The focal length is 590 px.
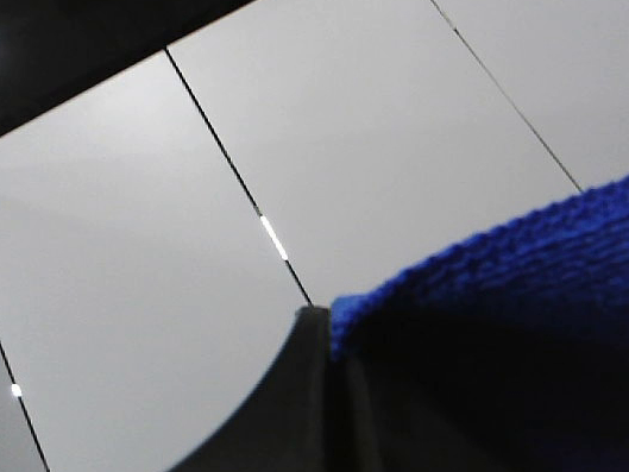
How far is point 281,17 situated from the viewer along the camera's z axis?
88.4cm

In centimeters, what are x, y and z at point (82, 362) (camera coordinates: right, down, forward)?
(-29.8, 16.1, 78.4)

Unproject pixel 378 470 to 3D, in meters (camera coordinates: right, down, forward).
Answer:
(0.007, 0.026, 0.067)

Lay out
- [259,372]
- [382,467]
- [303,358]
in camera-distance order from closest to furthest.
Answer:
1. [382,467]
2. [303,358]
3. [259,372]

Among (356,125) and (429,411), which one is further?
(356,125)

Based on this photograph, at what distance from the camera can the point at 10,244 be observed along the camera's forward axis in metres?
0.831

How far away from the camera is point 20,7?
2417 millimetres

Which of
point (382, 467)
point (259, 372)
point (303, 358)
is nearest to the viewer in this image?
point (382, 467)

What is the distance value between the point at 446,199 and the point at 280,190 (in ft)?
0.762

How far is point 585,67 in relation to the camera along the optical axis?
840 mm

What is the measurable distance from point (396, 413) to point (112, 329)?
0.768 m

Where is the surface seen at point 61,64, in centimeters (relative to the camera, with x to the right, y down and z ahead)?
(-101.7, -69.0, 236.6)

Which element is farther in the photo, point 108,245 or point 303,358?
point 108,245

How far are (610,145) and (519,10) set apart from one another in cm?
24.6

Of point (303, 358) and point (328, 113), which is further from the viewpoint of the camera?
point (328, 113)

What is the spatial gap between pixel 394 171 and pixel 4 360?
57.1 centimetres

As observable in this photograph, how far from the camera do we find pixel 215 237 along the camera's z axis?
0.811 m

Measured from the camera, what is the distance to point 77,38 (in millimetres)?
2388

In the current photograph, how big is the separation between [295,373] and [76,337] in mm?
773

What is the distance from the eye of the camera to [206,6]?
2.405 meters

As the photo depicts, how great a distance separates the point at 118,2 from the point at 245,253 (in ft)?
6.635

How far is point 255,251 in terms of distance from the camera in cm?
80.4

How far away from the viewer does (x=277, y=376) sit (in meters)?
0.090
